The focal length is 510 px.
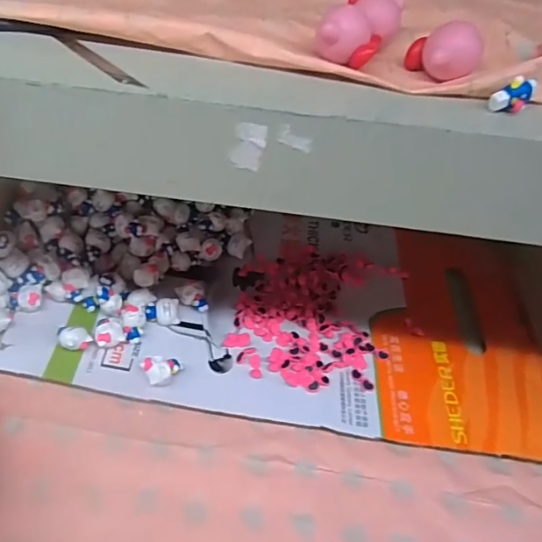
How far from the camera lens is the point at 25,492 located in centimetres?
35.3

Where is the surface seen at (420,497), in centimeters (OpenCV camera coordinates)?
(11.4, 17.8, 41.9)

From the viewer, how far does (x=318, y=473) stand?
0.420 m

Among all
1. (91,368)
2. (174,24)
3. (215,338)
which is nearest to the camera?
(174,24)

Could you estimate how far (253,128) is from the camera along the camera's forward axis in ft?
0.850

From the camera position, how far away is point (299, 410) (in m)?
0.446

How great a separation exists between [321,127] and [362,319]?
0.304 metres

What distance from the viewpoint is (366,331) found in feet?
1.700

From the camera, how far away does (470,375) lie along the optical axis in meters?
0.500

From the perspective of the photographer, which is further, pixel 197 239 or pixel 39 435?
pixel 197 239

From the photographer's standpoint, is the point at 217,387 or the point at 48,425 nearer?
the point at 48,425

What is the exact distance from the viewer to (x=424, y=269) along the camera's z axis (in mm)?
592

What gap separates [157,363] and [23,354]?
0.397 ft

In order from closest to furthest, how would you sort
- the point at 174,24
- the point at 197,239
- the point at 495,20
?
the point at 174,24
the point at 495,20
the point at 197,239

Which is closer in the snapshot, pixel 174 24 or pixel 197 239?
pixel 174 24

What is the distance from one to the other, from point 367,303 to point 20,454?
355mm

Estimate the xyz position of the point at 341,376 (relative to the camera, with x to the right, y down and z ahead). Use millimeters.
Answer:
(61, 96, 475)

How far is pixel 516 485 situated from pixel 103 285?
39.1 cm

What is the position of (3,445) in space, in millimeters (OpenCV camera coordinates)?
(-210, 138, 371)

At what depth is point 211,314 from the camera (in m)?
0.507

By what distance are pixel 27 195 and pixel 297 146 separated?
12.87 inches

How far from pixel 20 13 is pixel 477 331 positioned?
484 millimetres

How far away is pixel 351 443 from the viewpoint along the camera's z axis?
44.1cm
